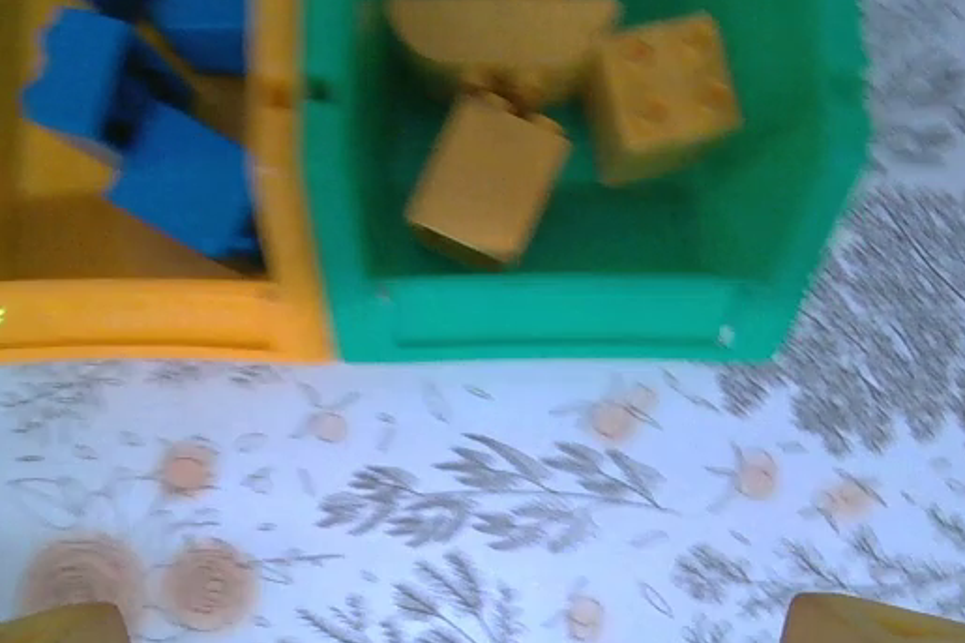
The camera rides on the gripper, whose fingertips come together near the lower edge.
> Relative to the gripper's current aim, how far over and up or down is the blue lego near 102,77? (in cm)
Before approaching the blue lego near 102,77, the arm must first move 9.0 centimetres left and 5.8 centimetres up.
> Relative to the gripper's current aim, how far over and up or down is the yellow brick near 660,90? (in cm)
Before approaching the yellow brick near 660,90, the arm must first move 5.6 centimetres right and 5.4 centimetres up.
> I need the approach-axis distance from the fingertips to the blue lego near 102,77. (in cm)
In the pointing direction, the distance still to close between the jaws and the blue lego near 102,77 is 13.3 centimetres.
